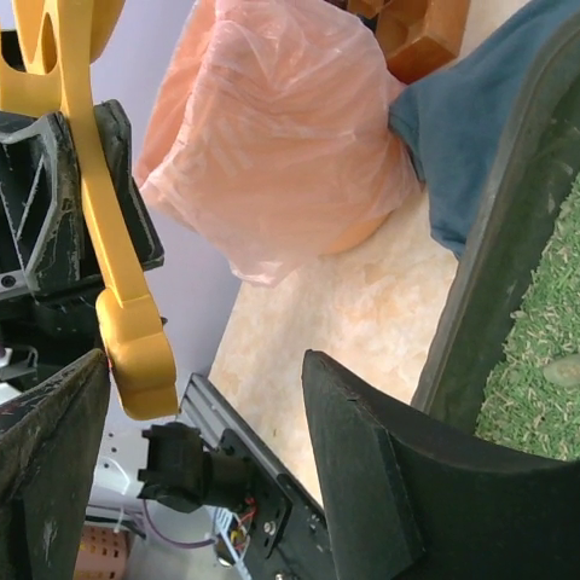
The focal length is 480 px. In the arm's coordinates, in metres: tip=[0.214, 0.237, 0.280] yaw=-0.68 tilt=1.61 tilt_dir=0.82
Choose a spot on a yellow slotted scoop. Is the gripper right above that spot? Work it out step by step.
Yellow slotted scoop: pixel (64, 35)
Spot straight below the gripper: (209, 358)
Offset right in the picture ≈ 0.046 m (as if seen from straight overhead; perspective puts the point's pixel left of the landing spot)
Offset up in the picture ≈ 0.059 m
Picture right, in the arm's axes = (cos(yaw), sin(yaw)) = (cos(-0.68), sin(-0.68)) = (0.778, -0.629)
Picture up, in the arm's axes = (-sin(yaw), cos(yaw)) = (0.629, 0.778)
Move = offset right × picture right + offset up × picture up = 0.046 × (0.778, -0.629) + 0.059 × (0.629, 0.778) = (0.073, 0.017) m
Goal = tip + move = (0.214, 0.237) + (0.073, 0.017) = (0.287, 0.254) m
Length of the move = √(0.073² + 0.017²) = 0.075 m
Lined up (within 0.02 m)? 0.075 ≥ 0.02, so no
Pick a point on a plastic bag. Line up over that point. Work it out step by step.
Plastic bag: pixel (273, 156)
Spot straight below the gripper: (209, 358)
Offset right in the picture ≈ -0.055 m (as if seen from straight overhead; perspective puts the point's pixel right of the landing spot)
Offset up in the picture ≈ 0.290 m
Picture right, in the arm's axes = (cos(yaw), sin(yaw)) = (cos(-0.68), sin(-0.68)) = (0.778, -0.629)
Picture up, in the arm's axes = (-sin(yaw), cos(yaw)) = (0.629, 0.778)
Move = offset right × picture right + offset up × picture up = -0.055 × (0.778, -0.629) + 0.290 × (0.629, 0.778) = (0.140, 0.260) m
Goal = tip + move = (0.214, 0.237) + (0.140, 0.260) = (0.354, 0.497) m
Length of the move = √(0.140² + 0.260²) = 0.295 m
Already lined up (within 0.02 m)? 0.295 ≥ 0.02, so no
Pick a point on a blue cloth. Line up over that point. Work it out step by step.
Blue cloth: pixel (451, 115)
Spot straight below the gripper: (209, 358)
Offset right in the picture ≈ 0.049 m
Offset up in the picture ≈ 0.294 m
Picture right, in the arm's axes = (cos(yaw), sin(yaw)) = (cos(-0.68), sin(-0.68)) = (0.778, -0.629)
Picture up, in the arm's axes = (-sin(yaw), cos(yaw)) = (0.629, 0.778)
Move = offset right × picture right + offset up × picture up = 0.049 × (0.778, -0.629) + 0.294 × (0.629, 0.778) = (0.223, 0.198) m
Goal = tip + move = (0.214, 0.237) + (0.223, 0.198) = (0.437, 0.435) m
Length of the move = √(0.223² + 0.198²) = 0.298 m
Already lined up (within 0.02 m)? 0.298 ≥ 0.02, so no
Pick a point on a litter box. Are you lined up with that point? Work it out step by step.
Litter box: pixel (561, 114)
Spot straight below the gripper: (209, 358)
Offset right in the picture ≈ 0.098 m
Offset up in the picture ≈ 0.195 m
Picture right, in the arm's axes = (cos(yaw), sin(yaw)) = (cos(-0.68), sin(-0.68)) = (0.778, -0.629)
Picture up, in the arm's axes = (-sin(yaw), cos(yaw)) = (0.629, 0.778)
Move = offset right × picture right + offset up × picture up = 0.098 × (0.778, -0.629) + 0.195 × (0.629, 0.778) = (0.199, 0.090) m
Goal = tip + move = (0.214, 0.237) + (0.199, 0.090) = (0.413, 0.327) m
Length of the move = √(0.199² + 0.090²) = 0.218 m
Lined up (within 0.02 m)? 0.218 ≥ 0.02, so no
